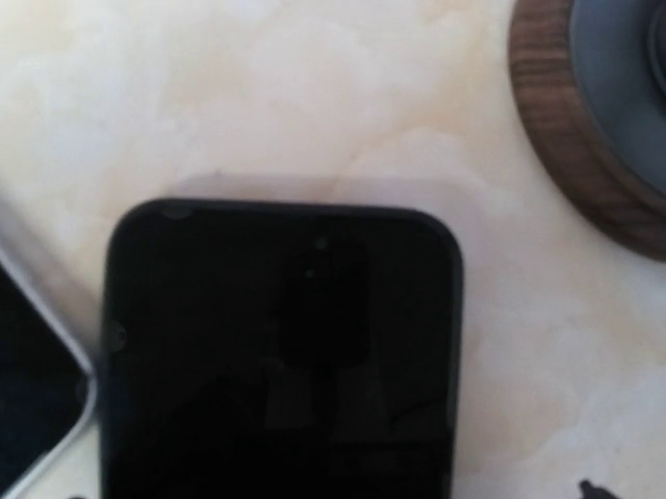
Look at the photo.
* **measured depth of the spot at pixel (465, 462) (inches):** 4.3
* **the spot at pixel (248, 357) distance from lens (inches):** 4.0
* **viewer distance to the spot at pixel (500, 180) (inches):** 4.5
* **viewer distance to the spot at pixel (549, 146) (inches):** 4.4
